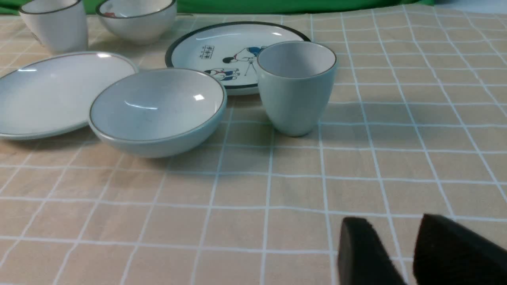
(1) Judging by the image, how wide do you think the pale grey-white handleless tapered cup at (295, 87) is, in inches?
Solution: Just about 2.7 in.
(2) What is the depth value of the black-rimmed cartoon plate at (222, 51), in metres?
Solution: It's roughly 0.505 m from the lens.
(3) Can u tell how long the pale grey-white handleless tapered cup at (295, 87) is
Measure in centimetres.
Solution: 9.6 cm or so.
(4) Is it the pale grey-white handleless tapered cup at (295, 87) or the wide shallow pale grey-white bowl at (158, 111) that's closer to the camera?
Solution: Going with the pale grey-white handleless tapered cup.
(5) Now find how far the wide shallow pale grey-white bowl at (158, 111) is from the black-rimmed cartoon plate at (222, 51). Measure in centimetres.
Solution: Around 15.6 cm.
